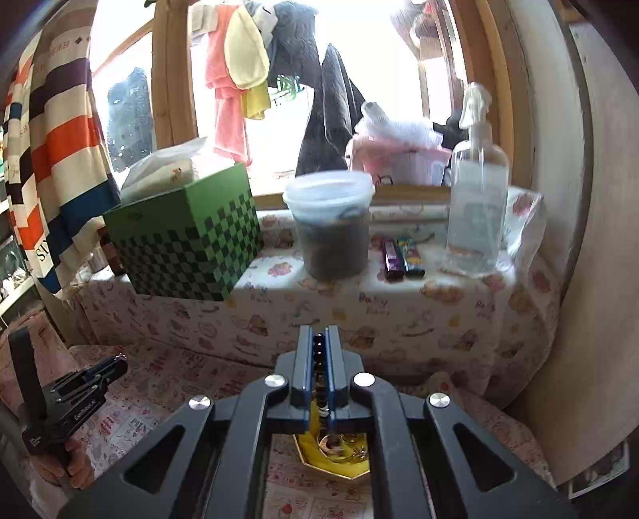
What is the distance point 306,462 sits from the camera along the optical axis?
0.610ft

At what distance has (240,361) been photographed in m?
0.360

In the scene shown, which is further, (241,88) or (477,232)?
(241,88)

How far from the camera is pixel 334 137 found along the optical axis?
19.90 inches

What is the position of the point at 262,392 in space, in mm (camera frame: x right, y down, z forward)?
(-18, 39, 69)

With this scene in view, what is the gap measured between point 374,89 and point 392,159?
1.233 feet

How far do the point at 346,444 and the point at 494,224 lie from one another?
288 millimetres

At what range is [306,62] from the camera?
52.1 cm

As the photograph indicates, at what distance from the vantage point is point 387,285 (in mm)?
245

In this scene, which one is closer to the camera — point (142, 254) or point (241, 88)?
point (142, 254)

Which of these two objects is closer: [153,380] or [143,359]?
[153,380]

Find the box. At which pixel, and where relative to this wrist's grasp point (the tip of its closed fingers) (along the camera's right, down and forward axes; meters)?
[319, 451], offset (0.001, 0.149, 0.071)

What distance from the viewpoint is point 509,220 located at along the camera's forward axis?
22.8cm

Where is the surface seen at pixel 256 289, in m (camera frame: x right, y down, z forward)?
(-0.069, 0.022, 0.272)

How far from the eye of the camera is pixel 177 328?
0.352 metres

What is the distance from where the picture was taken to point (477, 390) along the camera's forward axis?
255 mm

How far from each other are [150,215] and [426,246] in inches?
13.05

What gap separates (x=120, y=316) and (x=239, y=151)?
0.532 m
